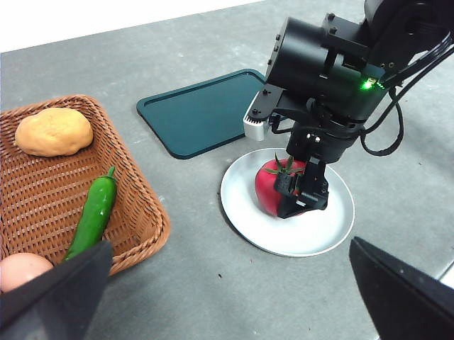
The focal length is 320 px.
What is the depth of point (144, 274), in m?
0.375
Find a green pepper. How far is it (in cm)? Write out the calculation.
Pixel: (96, 213)
Opposite edges: (82, 211), (107, 220)
Span in the image = sqrt((107 - 82)**2 + (220 - 211)**2) = 27 px
True span ~ 3.0 cm
Depth = focal length * true span / span in the image = 320 * 3.0 / 27 = 35.6 cm
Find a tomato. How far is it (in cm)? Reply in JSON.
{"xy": [269, 185], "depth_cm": 41.8}
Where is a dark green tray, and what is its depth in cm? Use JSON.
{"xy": [199, 109], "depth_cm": 58.2}
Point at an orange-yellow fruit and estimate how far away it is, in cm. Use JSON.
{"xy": [54, 130], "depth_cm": 42.2}
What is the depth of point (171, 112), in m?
0.568
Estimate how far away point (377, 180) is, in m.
0.514
